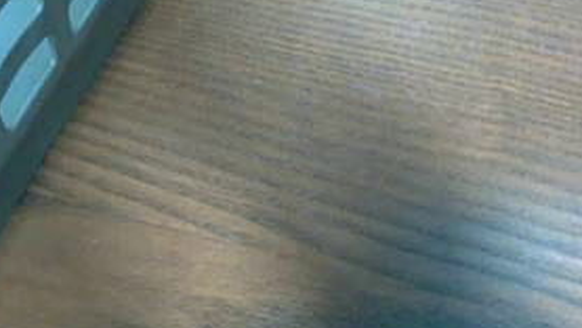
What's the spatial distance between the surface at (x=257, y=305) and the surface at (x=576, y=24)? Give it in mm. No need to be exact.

150 mm.

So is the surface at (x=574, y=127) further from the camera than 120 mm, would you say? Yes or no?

Yes.

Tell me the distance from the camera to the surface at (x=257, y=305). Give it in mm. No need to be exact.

198 mm.

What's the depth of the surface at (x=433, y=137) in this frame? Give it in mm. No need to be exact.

230 mm.

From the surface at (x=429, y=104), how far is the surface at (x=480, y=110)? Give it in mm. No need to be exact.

16 mm.

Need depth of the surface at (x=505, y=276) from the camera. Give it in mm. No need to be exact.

207 mm.

